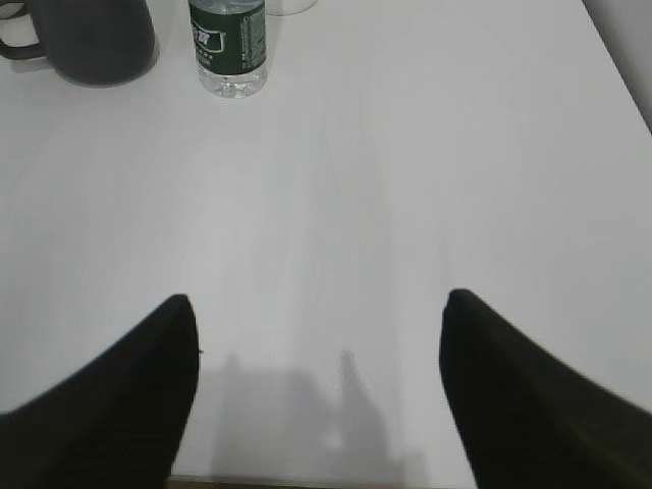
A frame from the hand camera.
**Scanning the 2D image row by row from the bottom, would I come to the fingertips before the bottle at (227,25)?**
Yep

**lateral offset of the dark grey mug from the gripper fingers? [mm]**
left: 161

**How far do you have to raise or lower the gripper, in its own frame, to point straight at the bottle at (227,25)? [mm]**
up: 55

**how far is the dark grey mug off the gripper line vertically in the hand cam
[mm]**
up: 43

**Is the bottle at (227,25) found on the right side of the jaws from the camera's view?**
Nope

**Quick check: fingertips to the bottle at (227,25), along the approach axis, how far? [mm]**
286

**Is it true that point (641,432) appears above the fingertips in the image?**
Nope

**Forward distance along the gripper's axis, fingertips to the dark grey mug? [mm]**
303

